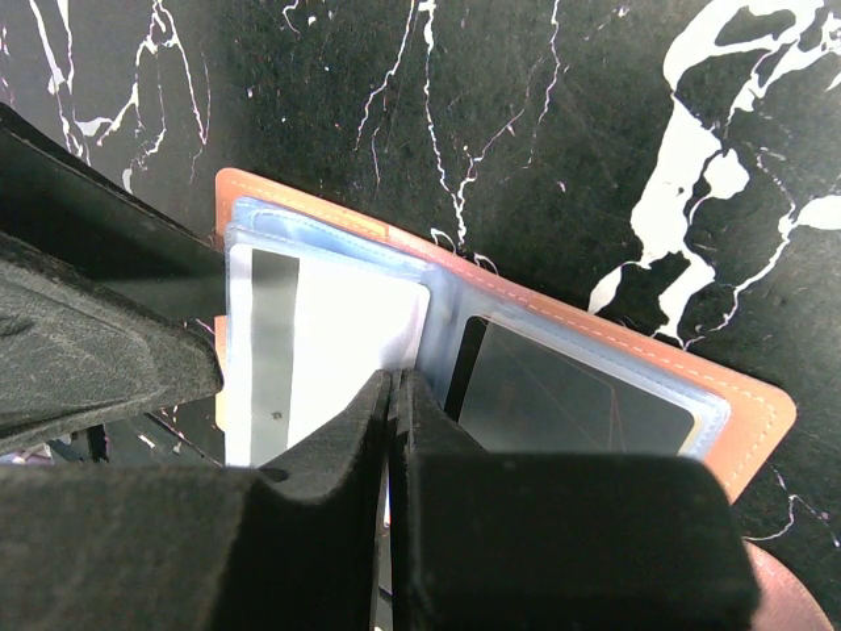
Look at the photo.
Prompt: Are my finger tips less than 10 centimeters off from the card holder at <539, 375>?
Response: Yes.

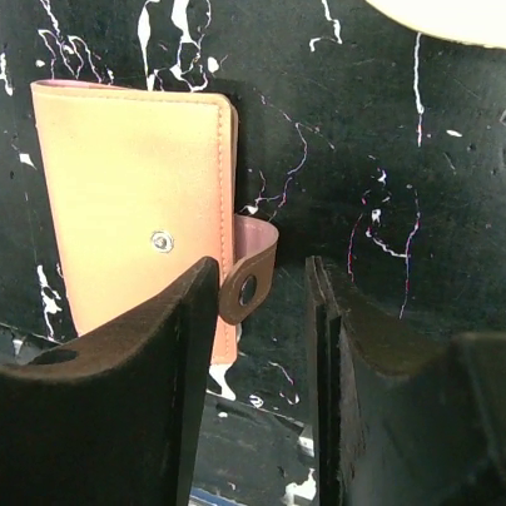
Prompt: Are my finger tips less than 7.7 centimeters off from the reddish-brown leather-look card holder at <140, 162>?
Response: Yes.

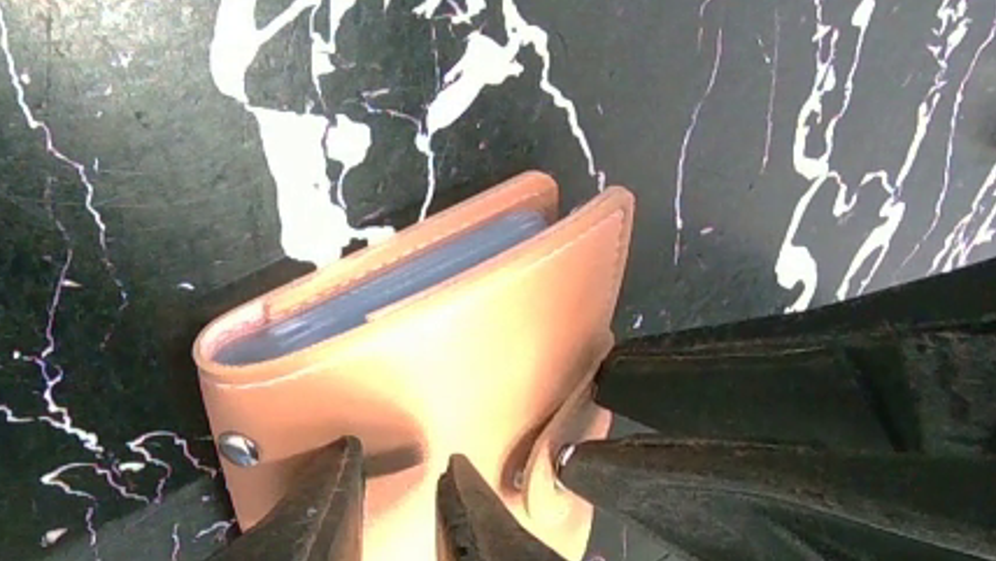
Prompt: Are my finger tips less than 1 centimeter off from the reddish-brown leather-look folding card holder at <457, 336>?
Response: No.

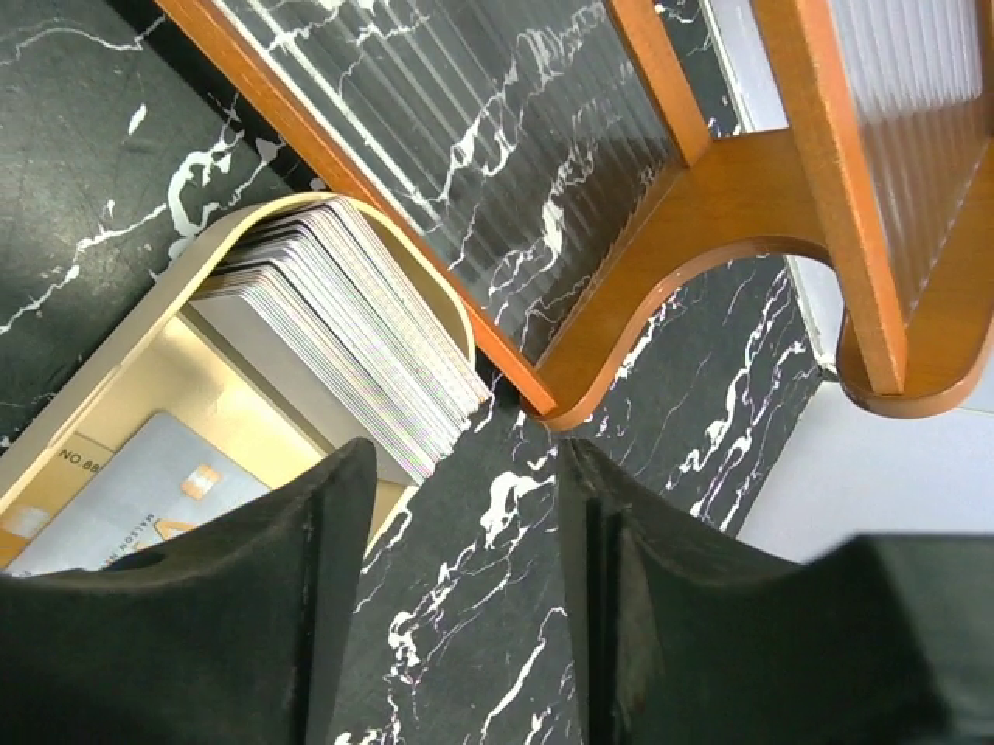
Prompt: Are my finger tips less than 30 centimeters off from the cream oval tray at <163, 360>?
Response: Yes.

